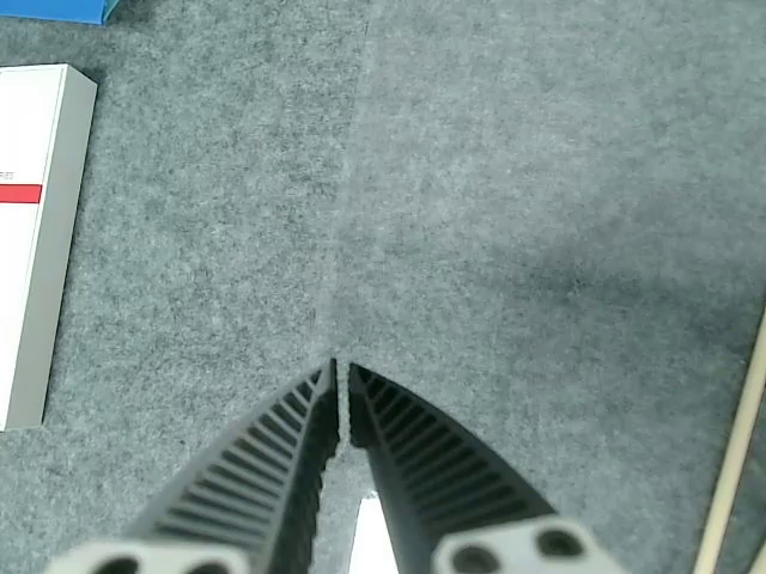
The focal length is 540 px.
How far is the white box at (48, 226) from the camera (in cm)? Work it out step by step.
True size ≈ 16.4 cm
Edges: (48, 65), (48, 383)
Size in the image = 383 − 65 = 318 px
Depth = focal length × true size / size in the image = 540 × 16.4 / 318 = 27.8 cm
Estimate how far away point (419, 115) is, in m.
0.25
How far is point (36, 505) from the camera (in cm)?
27.1
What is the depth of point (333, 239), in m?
0.25
